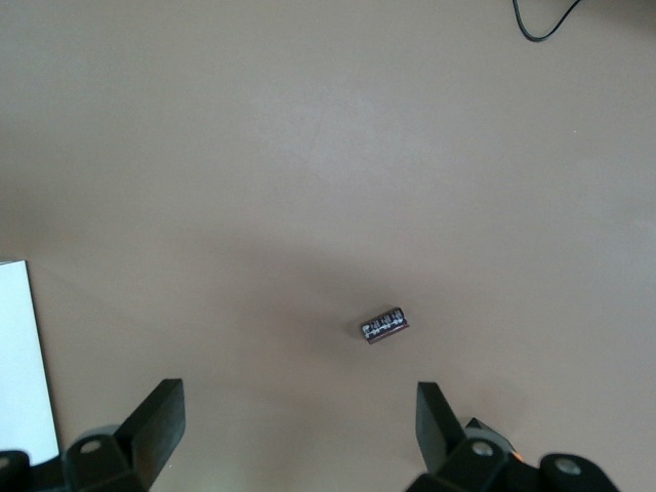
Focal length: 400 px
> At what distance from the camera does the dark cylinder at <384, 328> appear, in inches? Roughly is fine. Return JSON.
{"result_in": 22}
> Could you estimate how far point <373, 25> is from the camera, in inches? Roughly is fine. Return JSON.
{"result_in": 20}
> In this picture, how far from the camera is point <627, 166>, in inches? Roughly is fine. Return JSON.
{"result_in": 21}
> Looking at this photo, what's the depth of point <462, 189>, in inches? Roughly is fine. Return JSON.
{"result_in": 21}
